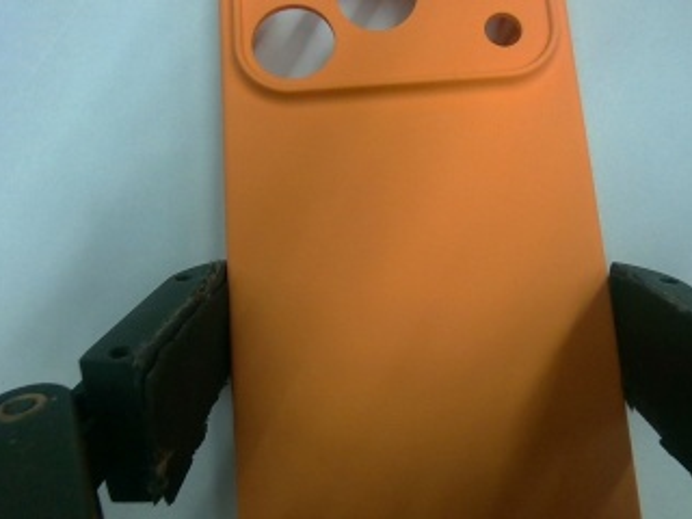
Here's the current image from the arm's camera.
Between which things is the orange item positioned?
Between two dark gripper jaws

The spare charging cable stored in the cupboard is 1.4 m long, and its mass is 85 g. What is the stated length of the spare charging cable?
1.4 m

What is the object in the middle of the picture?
A phone case

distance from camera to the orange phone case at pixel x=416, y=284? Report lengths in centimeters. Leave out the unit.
8.1

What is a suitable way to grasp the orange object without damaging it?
Gently, by its side edges

